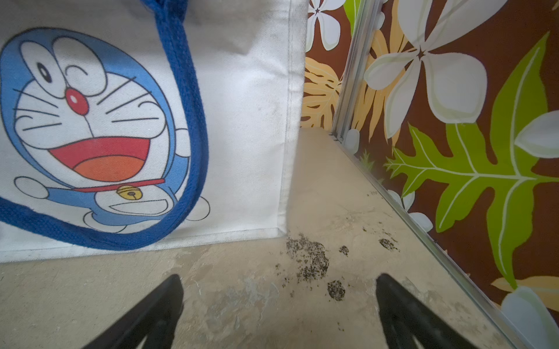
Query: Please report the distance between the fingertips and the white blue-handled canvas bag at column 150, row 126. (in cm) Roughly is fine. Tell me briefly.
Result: 14cm, roughly.
